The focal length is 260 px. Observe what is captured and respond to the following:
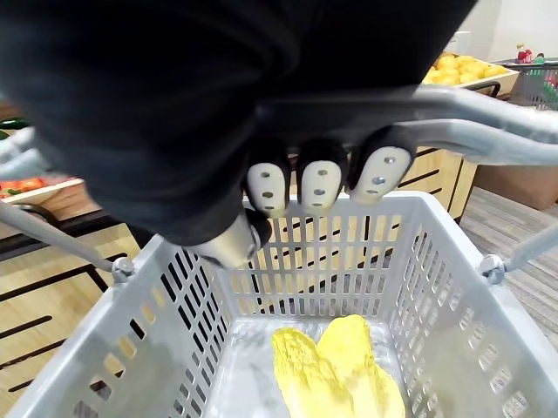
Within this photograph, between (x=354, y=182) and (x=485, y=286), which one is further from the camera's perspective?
(x=485, y=286)

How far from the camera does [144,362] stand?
0.200 metres

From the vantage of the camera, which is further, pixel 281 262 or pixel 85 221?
pixel 85 221

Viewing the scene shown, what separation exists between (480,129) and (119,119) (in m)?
0.086

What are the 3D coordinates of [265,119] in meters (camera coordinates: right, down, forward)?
(-0.002, -0.029, 0.076)

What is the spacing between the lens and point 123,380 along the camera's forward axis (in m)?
0.176

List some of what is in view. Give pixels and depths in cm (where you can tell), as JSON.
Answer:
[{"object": "basket", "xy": [158, 297], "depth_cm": 22.3}, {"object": "yellow vegetable", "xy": [336, 371]}]

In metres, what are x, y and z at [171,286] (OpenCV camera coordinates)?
(-0.091, 0.062, 0.239)

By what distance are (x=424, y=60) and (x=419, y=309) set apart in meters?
0.242

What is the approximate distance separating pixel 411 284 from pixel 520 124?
226mm

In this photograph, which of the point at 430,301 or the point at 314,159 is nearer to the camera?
the point at 314,159

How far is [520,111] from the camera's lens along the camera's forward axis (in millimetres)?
67

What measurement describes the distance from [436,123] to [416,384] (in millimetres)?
286

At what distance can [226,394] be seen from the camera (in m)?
0.319

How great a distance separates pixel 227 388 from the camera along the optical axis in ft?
1.062

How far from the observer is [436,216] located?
0.217 m

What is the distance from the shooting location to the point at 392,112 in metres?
0.070

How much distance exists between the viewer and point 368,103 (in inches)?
2.69
